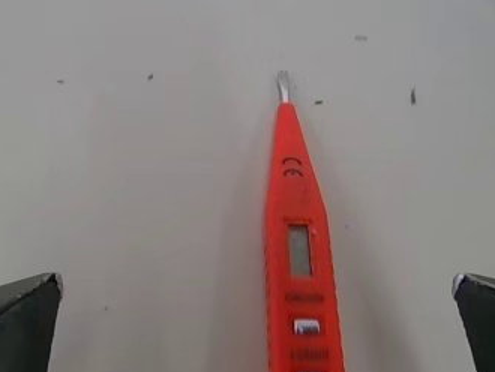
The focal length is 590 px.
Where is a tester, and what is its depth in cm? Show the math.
Position in the image: (302, 287)
Opposite edges: (264, 253), (330, 250)
Apparent size = √((330 − 264)² + (253 − 250)²) = 66 px
Real size ≈ 1.7 cm
Distance from the camera = focal length × real size / apparent size = 590 × 1.7 / 66 = 15.2 cm
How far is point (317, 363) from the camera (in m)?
0.134
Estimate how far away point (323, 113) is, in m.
0.196
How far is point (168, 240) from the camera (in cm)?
16.6
